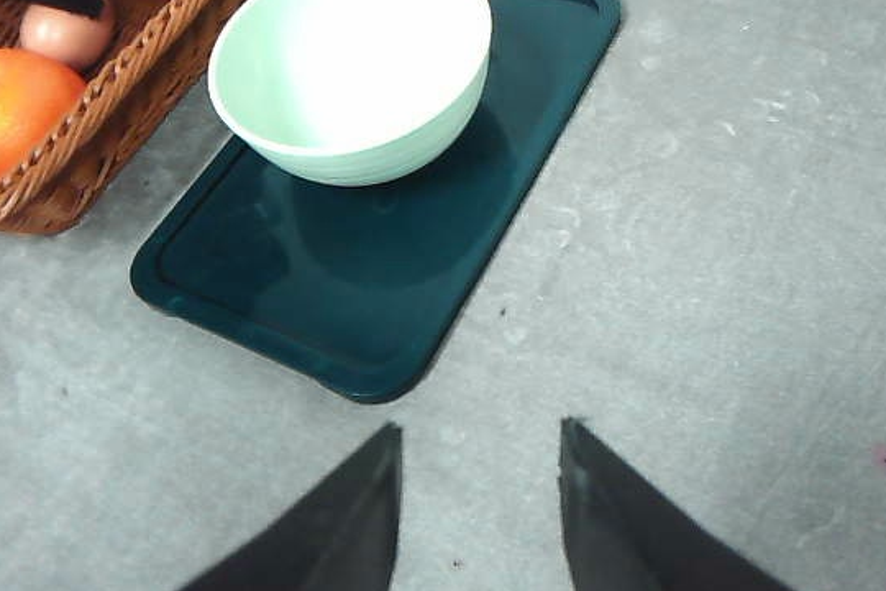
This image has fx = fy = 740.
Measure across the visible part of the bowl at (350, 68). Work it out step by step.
Actual span: about 12.9 cm
Opposite edges: (209, 65), (486, 65)
Apparent span = 486 - 209 = 277 px
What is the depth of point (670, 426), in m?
0.29
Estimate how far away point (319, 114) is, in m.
0.38
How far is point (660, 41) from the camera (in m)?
0.40
